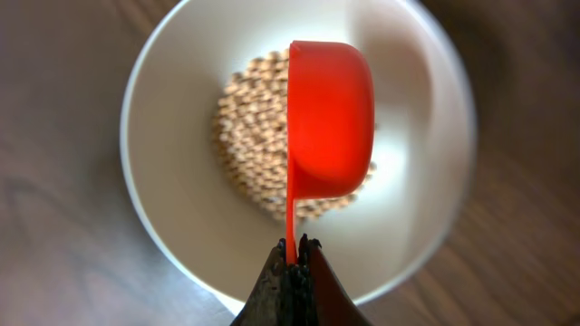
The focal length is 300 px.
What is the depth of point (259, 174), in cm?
20.1
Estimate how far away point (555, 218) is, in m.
0.21
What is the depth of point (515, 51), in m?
0.20
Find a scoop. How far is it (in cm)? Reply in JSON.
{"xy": [331, 100], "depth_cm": 9.1}
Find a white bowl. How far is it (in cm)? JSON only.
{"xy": [214, 234], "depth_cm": 17.7}
